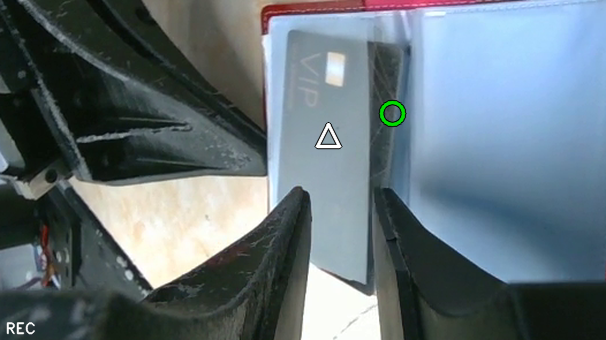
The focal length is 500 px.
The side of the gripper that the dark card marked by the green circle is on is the right.
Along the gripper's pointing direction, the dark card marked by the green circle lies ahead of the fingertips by 2.4 centimeters.
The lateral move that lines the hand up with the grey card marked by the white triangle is 0.6 centimeters left.
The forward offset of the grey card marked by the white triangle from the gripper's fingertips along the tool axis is 3.0 centimeters.
